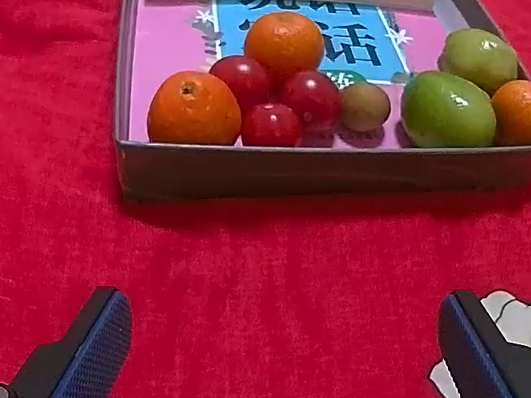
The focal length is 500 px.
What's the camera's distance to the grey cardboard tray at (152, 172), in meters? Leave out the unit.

0.199

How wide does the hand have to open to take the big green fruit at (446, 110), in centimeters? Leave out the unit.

4.5

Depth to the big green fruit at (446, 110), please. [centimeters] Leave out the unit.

23.0

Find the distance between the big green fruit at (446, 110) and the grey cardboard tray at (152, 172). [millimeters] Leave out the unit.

137

